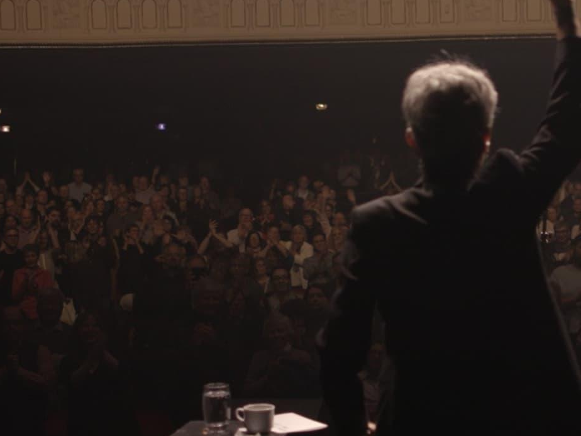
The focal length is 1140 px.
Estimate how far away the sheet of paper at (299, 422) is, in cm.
344.1
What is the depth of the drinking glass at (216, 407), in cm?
363.3
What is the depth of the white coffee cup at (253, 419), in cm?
340.8
